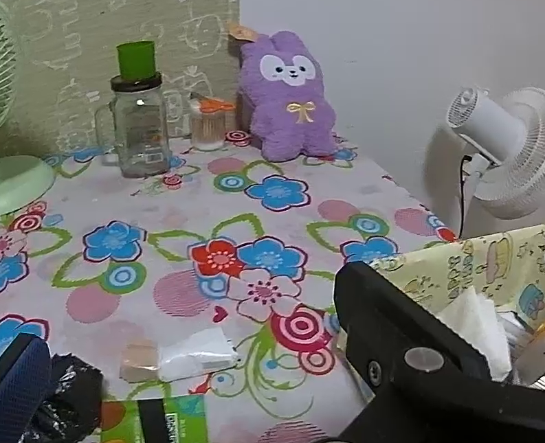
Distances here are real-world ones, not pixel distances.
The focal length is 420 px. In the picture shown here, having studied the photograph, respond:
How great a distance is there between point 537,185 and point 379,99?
36.0 centimetres

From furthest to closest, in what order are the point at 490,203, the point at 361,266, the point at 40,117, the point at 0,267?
1. the point at 490,203
2. the point at 40,117
3. the point at 0,267
4. the point at 361,266

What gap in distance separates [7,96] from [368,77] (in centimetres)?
63.6

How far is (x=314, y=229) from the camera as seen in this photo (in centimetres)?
48.2

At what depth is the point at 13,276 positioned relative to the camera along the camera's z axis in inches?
15.25

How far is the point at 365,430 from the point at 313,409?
10.03 inches

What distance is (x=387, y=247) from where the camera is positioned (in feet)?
1.507

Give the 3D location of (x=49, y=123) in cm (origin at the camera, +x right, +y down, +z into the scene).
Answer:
(-36.8, -16.5, 62.2)

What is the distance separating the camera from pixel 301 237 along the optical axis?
469 mm

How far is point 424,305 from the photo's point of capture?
0.308 meters

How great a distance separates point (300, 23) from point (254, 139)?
8.82 inches

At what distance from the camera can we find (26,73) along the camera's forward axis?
56.6 cm

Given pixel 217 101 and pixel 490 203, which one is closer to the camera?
pixel 217 101

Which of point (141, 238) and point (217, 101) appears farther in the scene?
point (217, 101)

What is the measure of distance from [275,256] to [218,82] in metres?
0.384

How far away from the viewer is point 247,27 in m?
0.657

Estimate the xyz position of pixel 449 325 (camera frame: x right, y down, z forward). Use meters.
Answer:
(0.121, 0.069, 0.263)

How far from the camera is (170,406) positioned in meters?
0.256

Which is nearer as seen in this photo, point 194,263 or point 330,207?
point 194,263

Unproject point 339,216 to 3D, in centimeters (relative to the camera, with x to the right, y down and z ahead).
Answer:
(8.1, -0.6, 50.9)

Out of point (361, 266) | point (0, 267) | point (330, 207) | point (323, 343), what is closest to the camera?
point (361, 266)

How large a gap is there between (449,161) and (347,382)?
0.807 meters

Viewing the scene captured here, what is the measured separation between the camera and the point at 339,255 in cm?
44.2
